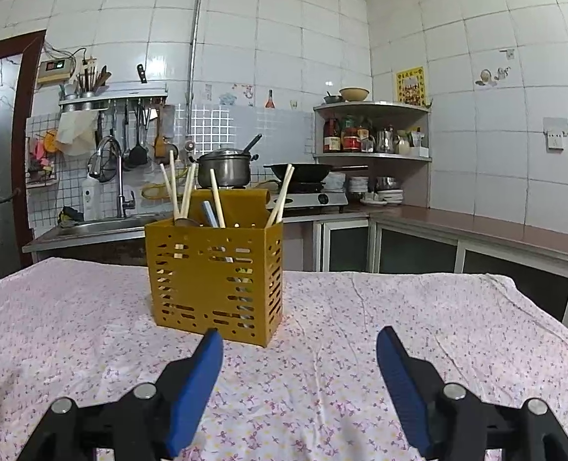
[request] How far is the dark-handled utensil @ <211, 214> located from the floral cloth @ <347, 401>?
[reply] Somewhere around 26.6 centimeters.
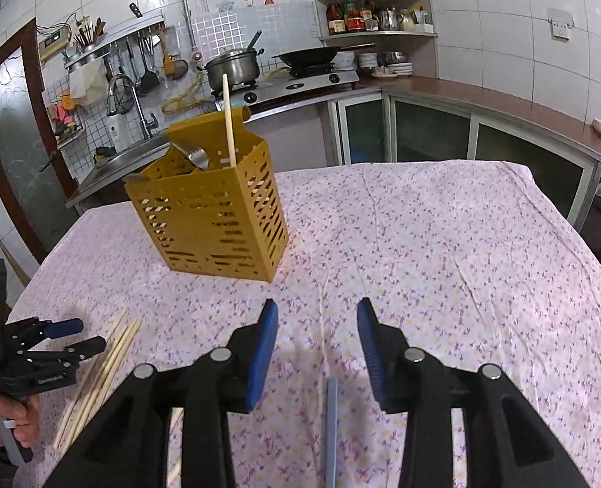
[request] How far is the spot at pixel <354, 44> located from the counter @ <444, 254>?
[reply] Somewhere around 176.7 centimeters.
